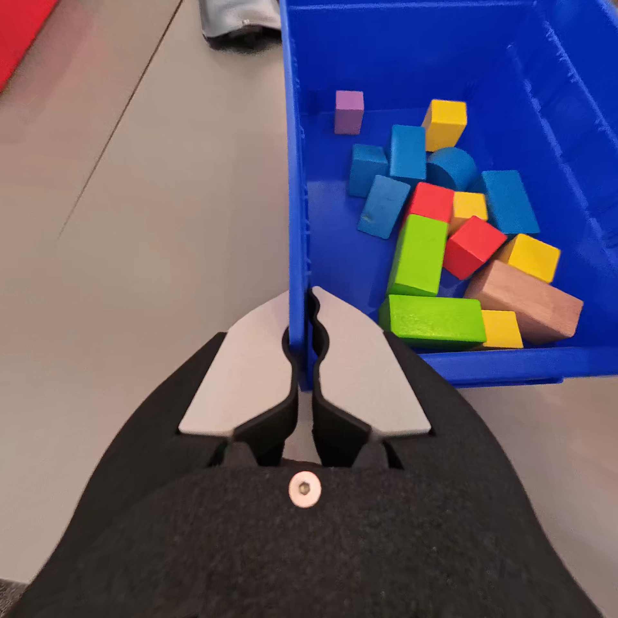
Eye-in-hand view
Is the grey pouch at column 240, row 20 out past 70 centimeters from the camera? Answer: No
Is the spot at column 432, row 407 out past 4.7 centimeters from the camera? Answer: Yes
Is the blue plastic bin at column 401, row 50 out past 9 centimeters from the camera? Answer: Yes
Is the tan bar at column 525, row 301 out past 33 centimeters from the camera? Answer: No
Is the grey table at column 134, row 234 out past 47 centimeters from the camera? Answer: No
